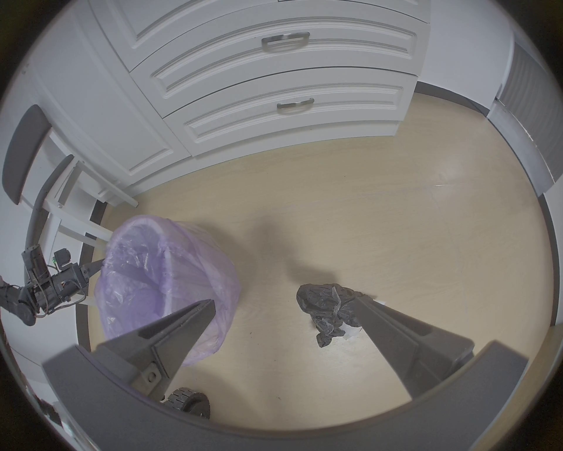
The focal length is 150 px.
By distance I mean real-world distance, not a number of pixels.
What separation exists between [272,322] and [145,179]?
2.613 feet

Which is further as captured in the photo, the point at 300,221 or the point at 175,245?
the point at 300,221

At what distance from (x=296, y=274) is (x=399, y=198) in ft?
1.22

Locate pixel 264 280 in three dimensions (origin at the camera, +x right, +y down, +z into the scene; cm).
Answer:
(-4.1, 13.5, 36.5)

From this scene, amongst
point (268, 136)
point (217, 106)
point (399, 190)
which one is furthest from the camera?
point (268, 136)

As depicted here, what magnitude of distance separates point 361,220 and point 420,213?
19.8 centimetres

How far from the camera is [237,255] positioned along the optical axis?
1.318 ft

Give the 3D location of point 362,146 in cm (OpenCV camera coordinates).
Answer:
(29.5, -28.6, 47.4)

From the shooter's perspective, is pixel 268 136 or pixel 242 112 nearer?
pixel 242 112

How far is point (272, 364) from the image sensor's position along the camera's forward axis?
0.916 feet

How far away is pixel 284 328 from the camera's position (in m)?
0.31

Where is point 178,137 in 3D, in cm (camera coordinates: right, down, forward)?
(-34.8, -29.9, 40.6)

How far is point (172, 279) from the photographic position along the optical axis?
0.14m

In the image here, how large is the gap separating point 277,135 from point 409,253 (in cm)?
53.8

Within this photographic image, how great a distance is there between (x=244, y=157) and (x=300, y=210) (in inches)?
12.75

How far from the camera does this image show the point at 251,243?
0.41m

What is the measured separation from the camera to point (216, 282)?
18.2cm

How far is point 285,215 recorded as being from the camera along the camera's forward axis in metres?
0.42

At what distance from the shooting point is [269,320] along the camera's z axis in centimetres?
32.4

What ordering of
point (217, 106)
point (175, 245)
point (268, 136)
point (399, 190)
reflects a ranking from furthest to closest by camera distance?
point (268, 136), point (399, 190), point (217, 106), point (175, 245)

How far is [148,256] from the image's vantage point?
22.7 cm

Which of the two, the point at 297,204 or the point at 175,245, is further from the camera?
the point at 297,204

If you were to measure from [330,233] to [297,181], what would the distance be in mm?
195
